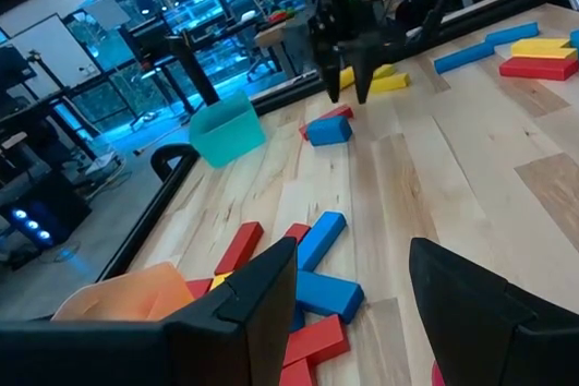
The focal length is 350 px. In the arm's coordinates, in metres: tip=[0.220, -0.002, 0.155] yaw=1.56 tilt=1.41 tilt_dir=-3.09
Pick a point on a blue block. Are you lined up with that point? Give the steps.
Blue block: at (314, 245)
Spot straight below the gripper: below the image
Gap right in the image ≈ -0.072 m
Gap up in the image ≈ 0.186 m
Image right, in the arm's axes = (cos(yaw), sin(yaw)) = (cos(1.56), sin(1.56)) = (0.011, 1.000)
Image up, in the arm's axes = (-sin(yaw), cos(yaw)) = (-1.000, 0.011)
Move = gap right × image right + gap up × image up = -0.072 × (0.011, 1.000) + 0.186 × (-1.000, 0.011) = (-0.187, -0.070) m
New position = tip + move = (0.220, -0.002) + (-0.187, -0.070) = (0.033, -0.072) m
Length of the move = √((-0.187)² + (-0.070)²) = 0.200 m
Lined up (within 0.02 m)? 0.200 ≥ 0.02, so no
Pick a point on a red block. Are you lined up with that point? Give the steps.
Red block: at (239, 253)
Spot straight below the gripper: below the image
Gap right in the image ≈ -0.161 m
Gap up in the image ≈ 0.215 m
Image right, in the arm's axes = (cos(yaw), sin(yaw)) = (cos(1.56), sin(1.56)) = (0.011, 1.000)
Image up, in the arm's axes = (-sin(yaw), cos(yaw)) = (-1.000, 0.011)
Move = gap right × image right + gap up × image up = -0.161 × (0.011, 1.000) + 0.215 × (-1.000, 0.011) = (-0.217, -0.159) m
New position = tip + move = (0.220, -0.002) + (-0.217, -0.159) = (0.003, -0.161) m
Length of the move = √((-0.217)² + (-0.159)²) = 0.269 m
Lined up (within 0.02 m)? 0.269 ≥ 0.02, so no
